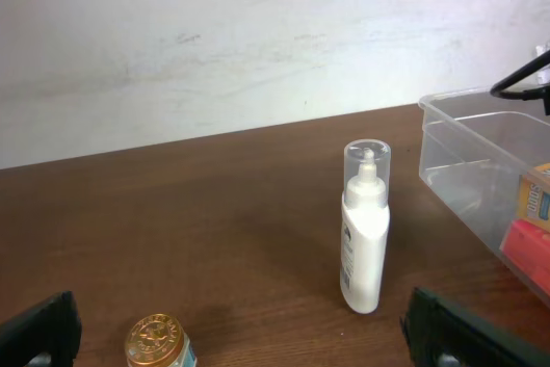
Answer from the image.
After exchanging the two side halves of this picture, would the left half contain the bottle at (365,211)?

yes

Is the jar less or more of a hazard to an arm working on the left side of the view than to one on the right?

more

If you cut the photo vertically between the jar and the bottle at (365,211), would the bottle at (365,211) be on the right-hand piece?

yes

